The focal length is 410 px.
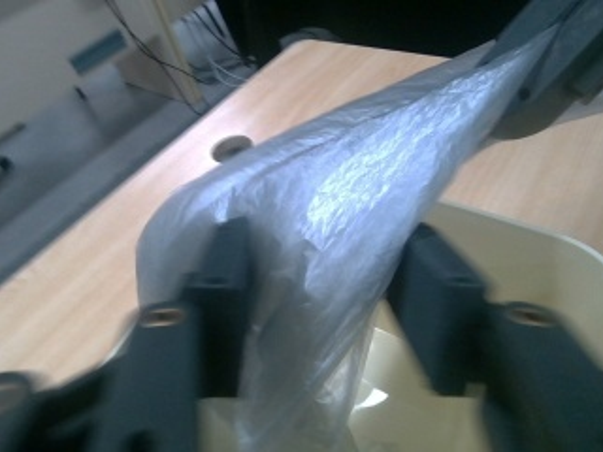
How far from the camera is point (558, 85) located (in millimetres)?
102

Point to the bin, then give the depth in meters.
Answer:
(592,274), 0.152 meters

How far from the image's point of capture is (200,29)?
2.01 m

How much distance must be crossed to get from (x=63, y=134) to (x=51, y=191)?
1.313ft

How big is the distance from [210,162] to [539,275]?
369 millimetres

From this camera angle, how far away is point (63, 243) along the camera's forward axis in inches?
16.67

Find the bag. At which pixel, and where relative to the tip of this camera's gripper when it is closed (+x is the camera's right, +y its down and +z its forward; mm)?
(338,189), offset (5, -15, -25)

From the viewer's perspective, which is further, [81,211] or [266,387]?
[81,211]

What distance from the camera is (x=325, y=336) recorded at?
0.09m

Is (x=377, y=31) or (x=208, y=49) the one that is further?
(x=208, y=49)

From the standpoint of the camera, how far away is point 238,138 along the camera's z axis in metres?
0.49

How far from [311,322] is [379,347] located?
217mm

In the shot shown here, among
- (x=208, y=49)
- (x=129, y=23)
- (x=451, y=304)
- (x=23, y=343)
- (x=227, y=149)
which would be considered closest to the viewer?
(x=451, y=304)

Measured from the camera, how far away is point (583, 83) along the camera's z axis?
0.10 meters

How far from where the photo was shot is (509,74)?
0.10 m

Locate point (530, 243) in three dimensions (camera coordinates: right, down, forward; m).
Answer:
(0.090, 0.007, 0.166)

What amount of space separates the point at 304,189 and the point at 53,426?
0.203 feet

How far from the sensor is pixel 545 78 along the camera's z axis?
10.1cm

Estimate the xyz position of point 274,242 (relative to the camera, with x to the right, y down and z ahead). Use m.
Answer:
(-0.006, 0.003, 0.089)
